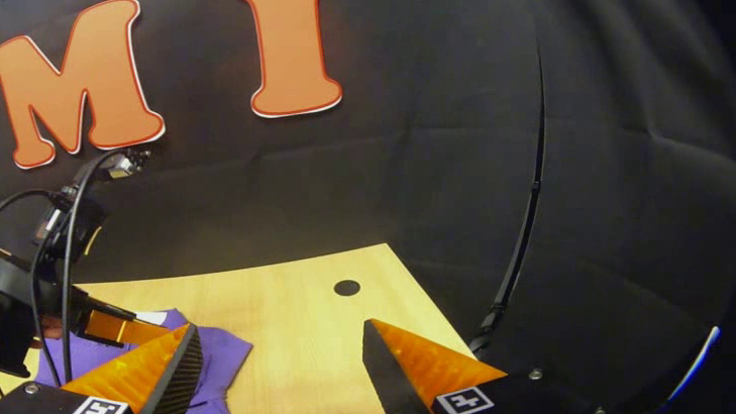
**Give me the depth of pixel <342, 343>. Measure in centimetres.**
It's 49.5 centimetres away.

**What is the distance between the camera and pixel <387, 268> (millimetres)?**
Roughly 721 millimetres.

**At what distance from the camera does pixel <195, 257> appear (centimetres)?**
That's 64.7 centimetres.

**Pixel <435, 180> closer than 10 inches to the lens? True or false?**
false

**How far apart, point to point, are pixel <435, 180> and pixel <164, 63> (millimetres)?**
They're about 595 millimetres apart.

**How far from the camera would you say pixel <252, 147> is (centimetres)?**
About 54.4 centimetres from the camera.

